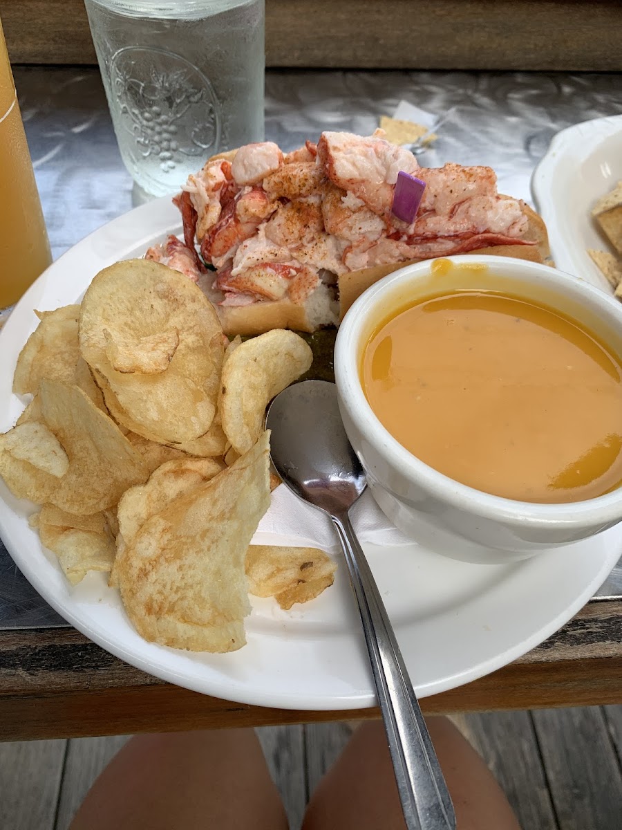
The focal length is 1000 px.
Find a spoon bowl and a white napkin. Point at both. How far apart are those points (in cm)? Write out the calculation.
Spoon bowl: pixel (328, 447), depth ≈ 35.6 cm
White napkin: pixel (318, 526), depth ≈ 34.5 cm
Difference across the image ≈ 2.7 cm
Depth difference = 35.6 − 34.5 = 1.1 cm
Straight-line distance = √(difference across the image² + depth difference²) = √(2.7² + 1.1²) = 2.9 cm
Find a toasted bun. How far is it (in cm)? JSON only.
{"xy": [515, 252], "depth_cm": 39.7}
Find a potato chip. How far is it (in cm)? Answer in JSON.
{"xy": [198, 560], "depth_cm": 32.2}
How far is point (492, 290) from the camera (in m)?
0.36
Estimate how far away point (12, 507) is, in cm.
33.5
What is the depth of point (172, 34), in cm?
44.2
